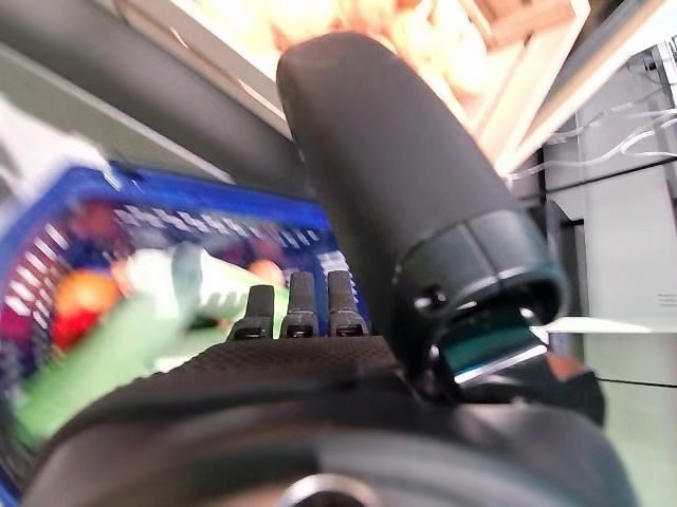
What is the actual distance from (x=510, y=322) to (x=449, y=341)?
0.035 ft

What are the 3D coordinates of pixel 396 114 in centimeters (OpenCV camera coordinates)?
(1.2, -2.6, 6.2)

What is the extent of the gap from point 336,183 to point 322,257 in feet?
1.571

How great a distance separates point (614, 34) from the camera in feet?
1.322

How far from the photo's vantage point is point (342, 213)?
0.064 metres

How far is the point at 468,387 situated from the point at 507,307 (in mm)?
15

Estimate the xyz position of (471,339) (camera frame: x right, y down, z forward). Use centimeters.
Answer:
(2.3, 1.6, 5.4)

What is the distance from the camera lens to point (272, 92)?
0.306 metres

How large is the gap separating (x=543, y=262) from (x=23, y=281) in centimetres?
41.4

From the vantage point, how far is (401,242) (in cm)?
5.3

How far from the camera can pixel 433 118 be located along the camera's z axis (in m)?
0.062

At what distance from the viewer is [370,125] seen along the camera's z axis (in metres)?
0.063

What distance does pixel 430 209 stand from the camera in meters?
0.053

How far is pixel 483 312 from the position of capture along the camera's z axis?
55mm

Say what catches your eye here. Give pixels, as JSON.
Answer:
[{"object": "basket", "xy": [63, 265]}]
